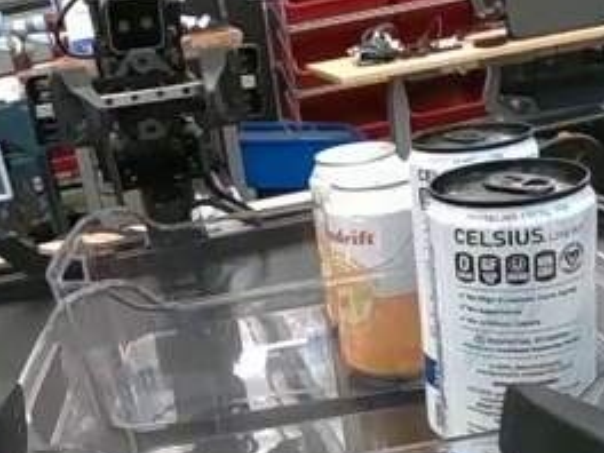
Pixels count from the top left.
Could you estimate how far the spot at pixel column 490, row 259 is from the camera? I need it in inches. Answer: 10.5
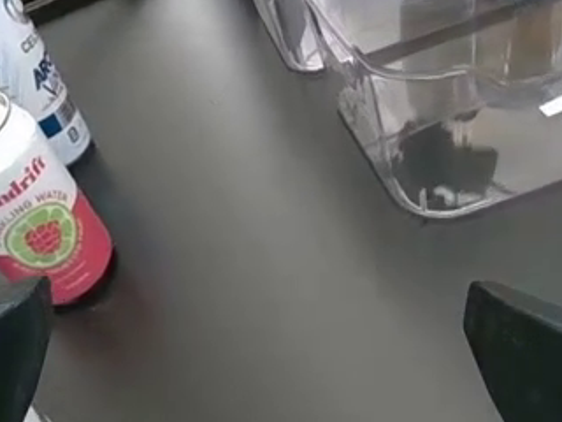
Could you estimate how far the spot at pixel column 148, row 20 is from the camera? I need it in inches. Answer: 22.5
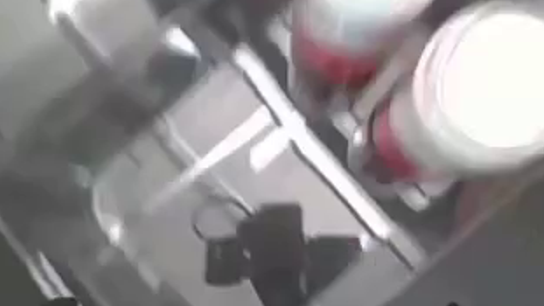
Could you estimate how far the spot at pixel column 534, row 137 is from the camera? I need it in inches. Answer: 9.3
